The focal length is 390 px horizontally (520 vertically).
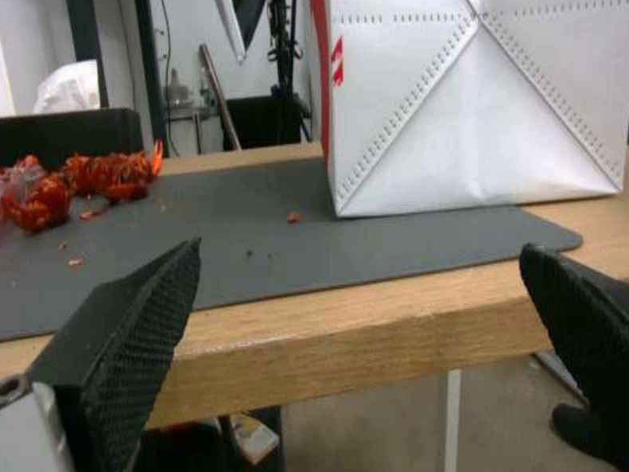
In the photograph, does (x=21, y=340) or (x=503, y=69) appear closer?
(x=21, y=340)

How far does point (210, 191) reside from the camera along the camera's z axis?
412 mm

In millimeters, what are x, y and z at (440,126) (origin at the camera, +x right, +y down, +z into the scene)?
(84, -55, 255)

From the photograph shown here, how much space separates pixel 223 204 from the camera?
352mm

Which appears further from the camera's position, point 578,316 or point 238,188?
point 238,188

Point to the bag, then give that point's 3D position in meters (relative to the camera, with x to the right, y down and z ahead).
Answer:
[484,90], at (0.113, -0.072, 0.252)

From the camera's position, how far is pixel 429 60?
24.8cm

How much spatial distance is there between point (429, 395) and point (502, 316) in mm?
1425

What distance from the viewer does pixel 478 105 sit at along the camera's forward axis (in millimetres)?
253

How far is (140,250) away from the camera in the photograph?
257 millimetres

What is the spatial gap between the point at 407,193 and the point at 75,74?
2.203ft

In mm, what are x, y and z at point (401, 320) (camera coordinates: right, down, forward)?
(34, 25, 152)

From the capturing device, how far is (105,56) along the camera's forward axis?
3.098ft

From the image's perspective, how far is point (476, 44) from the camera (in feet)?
0.812

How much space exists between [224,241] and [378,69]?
13.0 centimetres

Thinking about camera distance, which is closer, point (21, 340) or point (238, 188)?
point (21, 340)

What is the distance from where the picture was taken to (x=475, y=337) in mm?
156

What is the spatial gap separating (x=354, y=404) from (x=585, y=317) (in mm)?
1441
